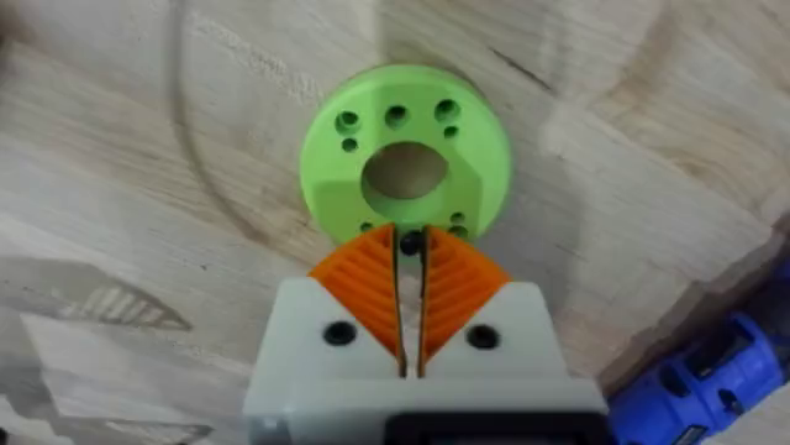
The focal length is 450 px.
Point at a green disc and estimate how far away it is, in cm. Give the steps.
Position in the image: (410, 104)
Opposite edges: (301, 155), (508, 151)
Apparent size = sqrt((508 - 301)^2 + (155 - 151)^2) = 207 px
Physical size: about 8.2 cm
Distance from the camera = focal length * physical size / apparent size = 450 * 8.2 / 207 = 17.8 cm
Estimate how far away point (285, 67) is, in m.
0.18
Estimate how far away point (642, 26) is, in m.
0.17
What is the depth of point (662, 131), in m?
0.20
